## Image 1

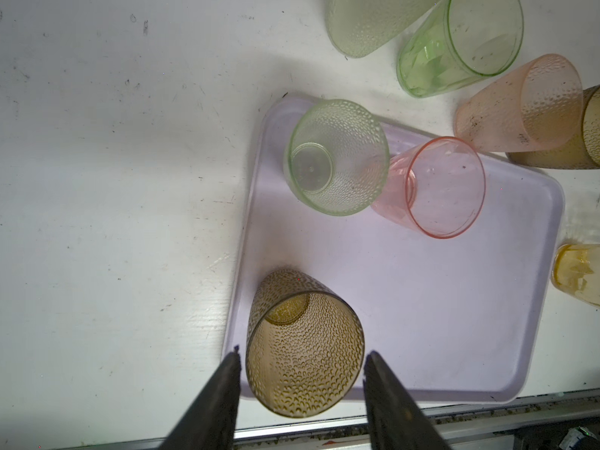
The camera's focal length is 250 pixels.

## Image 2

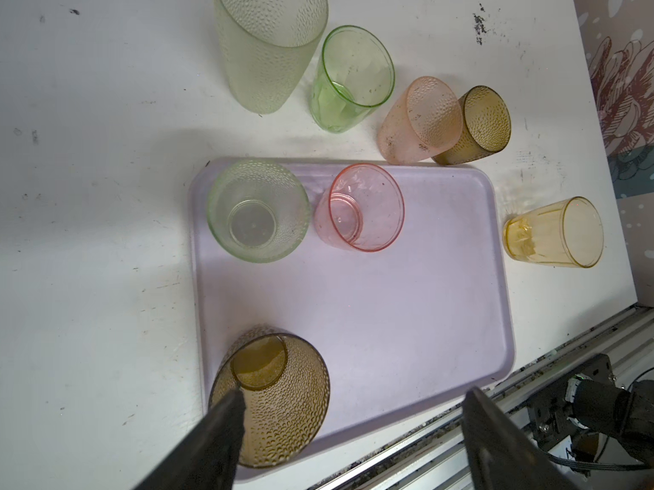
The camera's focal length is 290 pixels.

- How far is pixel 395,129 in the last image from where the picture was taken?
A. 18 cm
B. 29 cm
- B
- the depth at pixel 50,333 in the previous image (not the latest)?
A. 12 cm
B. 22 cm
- B
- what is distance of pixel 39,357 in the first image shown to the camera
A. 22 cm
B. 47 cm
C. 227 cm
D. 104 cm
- A
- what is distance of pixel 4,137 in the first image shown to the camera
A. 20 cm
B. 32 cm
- A
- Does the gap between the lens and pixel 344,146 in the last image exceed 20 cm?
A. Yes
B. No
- A
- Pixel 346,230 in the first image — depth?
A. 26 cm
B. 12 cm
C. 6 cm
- A
